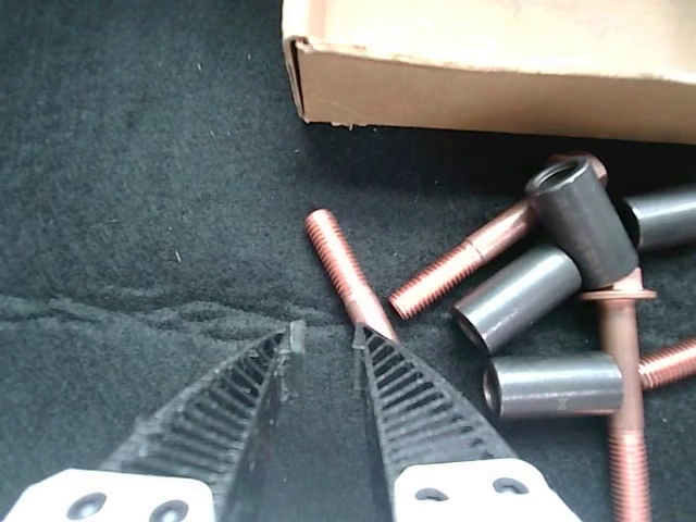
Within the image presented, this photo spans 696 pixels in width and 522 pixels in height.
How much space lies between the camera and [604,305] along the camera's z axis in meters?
0.137

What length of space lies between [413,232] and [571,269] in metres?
0.045

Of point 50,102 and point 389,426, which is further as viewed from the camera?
point 50,102

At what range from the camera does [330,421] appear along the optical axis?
0.459 ft

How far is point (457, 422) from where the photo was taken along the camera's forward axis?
91 mm

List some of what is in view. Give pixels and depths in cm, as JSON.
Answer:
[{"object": "threaded bolt", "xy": [339, 266], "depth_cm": 14.2}, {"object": "tilted sleeve", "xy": [583, 218], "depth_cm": 13.0}]

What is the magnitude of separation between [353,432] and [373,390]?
4.5 centimetres

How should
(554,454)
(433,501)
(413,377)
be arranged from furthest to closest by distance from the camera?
1. (554,454)
2. (413,377)
3. (433,501)

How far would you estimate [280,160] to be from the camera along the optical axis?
156 millimetres

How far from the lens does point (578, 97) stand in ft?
0.436

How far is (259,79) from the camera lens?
0.161 meters

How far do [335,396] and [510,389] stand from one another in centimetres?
4.8

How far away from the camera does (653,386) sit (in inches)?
5.40

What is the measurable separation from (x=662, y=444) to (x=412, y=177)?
10.6 cm

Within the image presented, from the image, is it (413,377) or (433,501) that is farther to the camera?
(413,377)

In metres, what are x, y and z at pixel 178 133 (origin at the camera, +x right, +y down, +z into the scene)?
(-0.054, -0.040, 0.157)

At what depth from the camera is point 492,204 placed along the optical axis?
0.154 meters

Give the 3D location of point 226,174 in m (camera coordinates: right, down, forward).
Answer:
(-0.038, -0.027, 0.154)
